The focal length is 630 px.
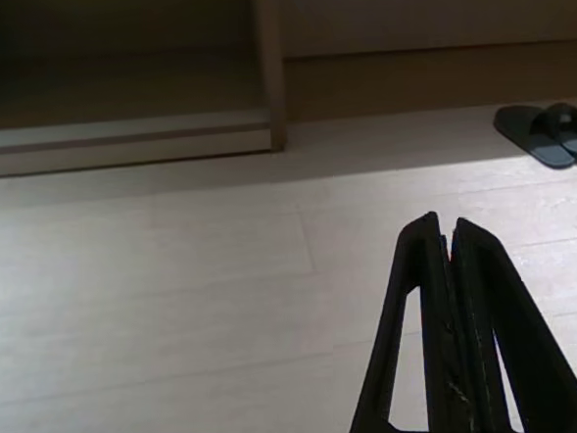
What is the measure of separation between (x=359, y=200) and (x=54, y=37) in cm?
98.6

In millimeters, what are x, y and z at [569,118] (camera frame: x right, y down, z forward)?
(684, -243, 1474)

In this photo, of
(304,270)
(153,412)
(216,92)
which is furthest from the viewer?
(216,92)

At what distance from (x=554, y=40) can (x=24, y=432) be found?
1.823 meters

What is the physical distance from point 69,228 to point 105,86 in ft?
1.563

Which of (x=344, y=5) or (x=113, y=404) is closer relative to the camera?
(x=113, y=404)

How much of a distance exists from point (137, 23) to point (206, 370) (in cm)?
114.3

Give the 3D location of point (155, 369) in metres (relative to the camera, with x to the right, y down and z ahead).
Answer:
(-0.195, 0.232, 0.989)

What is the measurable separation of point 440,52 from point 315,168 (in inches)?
29.82

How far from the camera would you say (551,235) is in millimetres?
1182

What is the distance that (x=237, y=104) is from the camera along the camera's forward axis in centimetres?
154.4

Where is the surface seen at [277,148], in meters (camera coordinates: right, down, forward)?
(-0.017, -0.155, 1.505)

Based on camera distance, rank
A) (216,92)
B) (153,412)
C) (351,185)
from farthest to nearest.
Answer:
(216,92) → (351,185) → (153,412)

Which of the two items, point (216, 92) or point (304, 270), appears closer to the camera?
point (304, 270)

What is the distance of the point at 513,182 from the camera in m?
1.341

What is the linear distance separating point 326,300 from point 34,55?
1158mm

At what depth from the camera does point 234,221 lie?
1.289 m

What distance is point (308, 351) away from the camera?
994mm

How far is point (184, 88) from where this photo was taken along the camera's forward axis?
1.621 metres

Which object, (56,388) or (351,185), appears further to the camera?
(351,185)

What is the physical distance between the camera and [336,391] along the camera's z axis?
0.921 metres

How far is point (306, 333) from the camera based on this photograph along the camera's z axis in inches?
40.27

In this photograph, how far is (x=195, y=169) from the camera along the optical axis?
1459mm
